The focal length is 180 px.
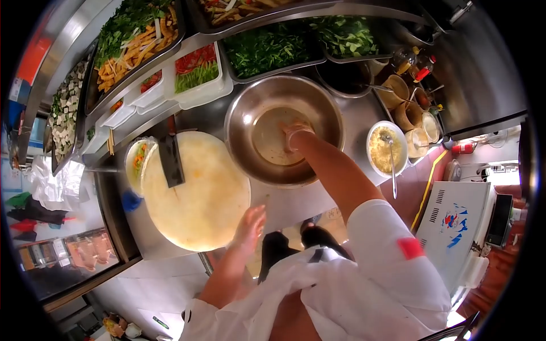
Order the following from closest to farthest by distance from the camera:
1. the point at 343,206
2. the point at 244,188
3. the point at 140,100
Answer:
the point at 343,206
the point at 140,100
the point at 244,188

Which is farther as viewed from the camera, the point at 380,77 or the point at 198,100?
the point at 380,77

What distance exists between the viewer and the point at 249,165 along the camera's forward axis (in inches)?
24.09

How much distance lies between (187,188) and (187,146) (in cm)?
15.8

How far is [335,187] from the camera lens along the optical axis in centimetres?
34.5

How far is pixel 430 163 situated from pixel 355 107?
2079mm

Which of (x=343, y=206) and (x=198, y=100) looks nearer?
(x=343, y=206)

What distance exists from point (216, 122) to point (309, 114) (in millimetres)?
422

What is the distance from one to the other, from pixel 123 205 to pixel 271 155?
801 mm

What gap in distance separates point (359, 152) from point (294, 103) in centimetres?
37.3

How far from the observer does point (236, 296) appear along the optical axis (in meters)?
0.38

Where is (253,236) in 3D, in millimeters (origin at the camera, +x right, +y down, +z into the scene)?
(-38, 207, 455)

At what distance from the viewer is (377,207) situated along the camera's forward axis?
24.3 cm

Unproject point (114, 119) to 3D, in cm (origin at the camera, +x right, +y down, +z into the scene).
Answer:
(-58.0, -16.4, 45.4)

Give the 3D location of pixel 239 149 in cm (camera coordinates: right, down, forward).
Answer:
(-9.6, -4.7, 60.6)

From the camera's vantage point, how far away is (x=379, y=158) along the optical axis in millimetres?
608

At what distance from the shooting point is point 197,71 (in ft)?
1.48

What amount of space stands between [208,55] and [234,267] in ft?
2.08

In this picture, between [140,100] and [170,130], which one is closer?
[140,100]

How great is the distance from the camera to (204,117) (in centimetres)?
75.2

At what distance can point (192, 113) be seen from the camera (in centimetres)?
73.3

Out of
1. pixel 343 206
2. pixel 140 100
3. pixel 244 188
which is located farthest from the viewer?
pixel 244 188

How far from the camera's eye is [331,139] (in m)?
0.58
